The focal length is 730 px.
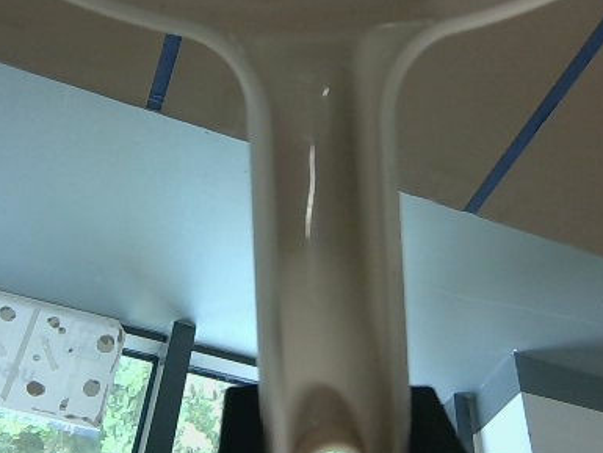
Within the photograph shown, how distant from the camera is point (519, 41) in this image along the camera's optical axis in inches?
16.94

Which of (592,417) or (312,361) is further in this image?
(592,417)

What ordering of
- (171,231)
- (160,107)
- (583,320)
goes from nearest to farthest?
(160,107) < (171,231) < (583,320)

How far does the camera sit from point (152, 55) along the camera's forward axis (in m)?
0.45

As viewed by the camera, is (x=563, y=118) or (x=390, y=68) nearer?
(x=390, y=68)

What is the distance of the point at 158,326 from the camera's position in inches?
75.31

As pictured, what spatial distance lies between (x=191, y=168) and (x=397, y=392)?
1.38 m

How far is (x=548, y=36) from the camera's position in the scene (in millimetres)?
428

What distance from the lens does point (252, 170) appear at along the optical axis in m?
0.15

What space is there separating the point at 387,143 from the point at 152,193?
1.44 meters

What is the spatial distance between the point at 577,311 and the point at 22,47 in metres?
1.57

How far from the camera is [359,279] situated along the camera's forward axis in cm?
14.4

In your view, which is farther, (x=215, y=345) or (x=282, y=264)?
(x=215, y=345)

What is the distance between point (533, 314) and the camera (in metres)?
1.77

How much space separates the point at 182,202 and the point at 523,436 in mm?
1008

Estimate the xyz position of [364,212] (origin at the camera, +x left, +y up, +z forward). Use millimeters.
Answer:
(-12, 3, 145)

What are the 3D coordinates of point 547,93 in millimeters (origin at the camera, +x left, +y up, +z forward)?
(-153, 83, 455)

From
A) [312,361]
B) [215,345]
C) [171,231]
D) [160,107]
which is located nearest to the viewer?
[312,361]

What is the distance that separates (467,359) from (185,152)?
37.83 inches

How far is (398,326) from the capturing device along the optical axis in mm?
145

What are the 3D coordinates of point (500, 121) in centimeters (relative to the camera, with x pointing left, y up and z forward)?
(-12.9, 6.8, 47.2)

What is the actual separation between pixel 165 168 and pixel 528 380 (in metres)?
1.07

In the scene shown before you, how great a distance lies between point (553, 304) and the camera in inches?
68.49
